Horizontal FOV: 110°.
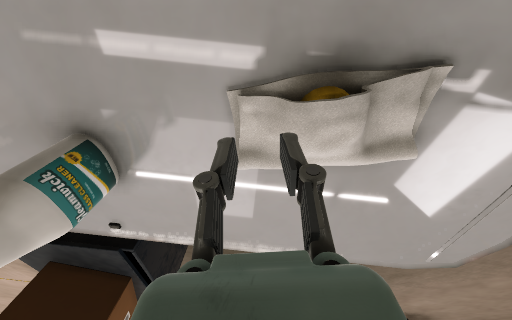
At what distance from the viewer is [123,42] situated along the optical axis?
198mm

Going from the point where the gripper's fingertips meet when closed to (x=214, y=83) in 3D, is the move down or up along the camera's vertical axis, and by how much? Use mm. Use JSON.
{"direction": "up", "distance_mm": 91}

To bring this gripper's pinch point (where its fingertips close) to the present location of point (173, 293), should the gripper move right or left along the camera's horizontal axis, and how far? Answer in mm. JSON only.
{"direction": "left", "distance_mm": 24}

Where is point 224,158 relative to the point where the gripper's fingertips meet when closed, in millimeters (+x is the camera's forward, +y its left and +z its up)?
(-18, 23, 0)

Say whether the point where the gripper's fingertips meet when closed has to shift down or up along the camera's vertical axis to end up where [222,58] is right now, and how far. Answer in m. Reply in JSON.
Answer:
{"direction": "up", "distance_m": 0.112}

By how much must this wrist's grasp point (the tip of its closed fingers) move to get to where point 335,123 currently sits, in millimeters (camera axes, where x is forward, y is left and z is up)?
(57, -83, 38)

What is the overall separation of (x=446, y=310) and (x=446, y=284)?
1200mm

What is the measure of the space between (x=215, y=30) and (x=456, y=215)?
491mm

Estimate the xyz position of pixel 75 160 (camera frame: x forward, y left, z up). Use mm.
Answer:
(244, 244, -1)

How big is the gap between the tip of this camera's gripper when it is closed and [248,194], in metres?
0.208

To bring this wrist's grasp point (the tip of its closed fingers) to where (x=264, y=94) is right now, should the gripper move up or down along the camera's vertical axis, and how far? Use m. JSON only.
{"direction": "up", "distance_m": 0.078}

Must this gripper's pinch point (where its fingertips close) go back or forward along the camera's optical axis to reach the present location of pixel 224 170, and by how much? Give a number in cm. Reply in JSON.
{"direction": "back", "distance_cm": 2.7}

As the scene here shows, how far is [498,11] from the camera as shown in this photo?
0.534ft

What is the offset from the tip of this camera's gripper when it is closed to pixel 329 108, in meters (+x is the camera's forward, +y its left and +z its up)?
(0.046, -0.072, 0.051)

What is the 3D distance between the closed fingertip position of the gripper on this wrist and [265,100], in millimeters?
105

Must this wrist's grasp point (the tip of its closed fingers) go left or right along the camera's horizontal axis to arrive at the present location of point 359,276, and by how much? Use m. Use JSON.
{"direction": "right", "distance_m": 0.026}

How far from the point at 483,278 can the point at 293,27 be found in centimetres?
388.9

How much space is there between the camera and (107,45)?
7.91 inches

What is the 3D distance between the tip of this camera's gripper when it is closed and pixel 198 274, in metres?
0.092

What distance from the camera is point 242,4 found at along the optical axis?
0.172m
